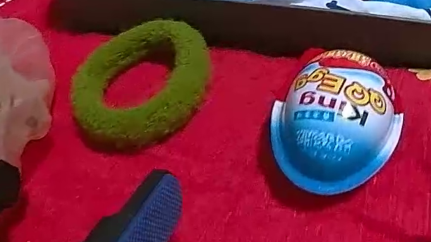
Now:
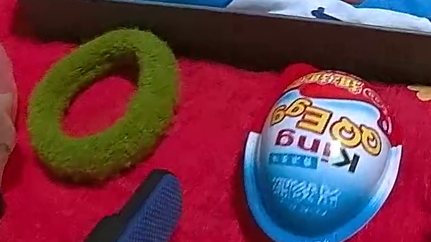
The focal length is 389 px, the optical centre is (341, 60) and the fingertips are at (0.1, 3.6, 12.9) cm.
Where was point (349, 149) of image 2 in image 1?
[360, 107]
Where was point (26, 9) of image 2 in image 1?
[63, 3]
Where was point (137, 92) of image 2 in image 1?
[173, 71]
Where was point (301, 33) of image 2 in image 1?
[317, 23]
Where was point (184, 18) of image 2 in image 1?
[215, 10]
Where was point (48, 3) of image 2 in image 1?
out of view
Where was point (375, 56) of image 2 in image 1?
[380, 44]
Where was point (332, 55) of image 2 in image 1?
[343, 42]
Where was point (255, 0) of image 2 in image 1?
out of view
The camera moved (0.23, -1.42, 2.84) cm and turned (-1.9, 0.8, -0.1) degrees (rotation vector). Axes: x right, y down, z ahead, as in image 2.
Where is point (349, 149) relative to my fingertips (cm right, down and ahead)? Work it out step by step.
Same point in image 1: (360, 107)
Lens distortion: small
With the camera's turn undone = (360, 107) rotated by (1.9, -0.8, 0.1) degrees = (354, 94)
Parallax in y = 94 - 149 = -55 px
Pixels from centre = 94 - 60 = 34 px
Depth = (focal length * move down - pixels from centre * move ahead) / parallax = (389 * (-1.42) - 34 * 2.84) / (-55) = (-552.38 - 96.56) / (-55) = -648.94 / (-55) = 11.8 cm
Right of the camera = (x - centre x) * depth / focal length = (349 - 341) * 11.8 / 389 = 0.2 cm
Down from the camera = (y - centre y) * depth / focal length = (149 - 60) * 11.8 / 389 = 2.7 cm
From the fingertips = (right, down, depth) - fingertips = (0.2, 2.7, 11.8) - (0.1, 3.6, 12.9) = (0.1, -0.9, -1.1) cm
Between the fingers? maybe
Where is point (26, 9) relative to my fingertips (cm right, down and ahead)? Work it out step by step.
Same point in image 1: (63, 3)
Lens distortion: too large to triangulate
Estimated depth ~ 17.1 cm
Right of the camera ~ -18.5 cm
Down from the camera ~ -3.0 cm
From the fingertips = (right, down, depth) - fingertips = (-18.5, -3.0, 17.1) - (0.1, 3.6, 12.9) = (-18.6, -6.6, 4.2) cm
Between the fingers? no
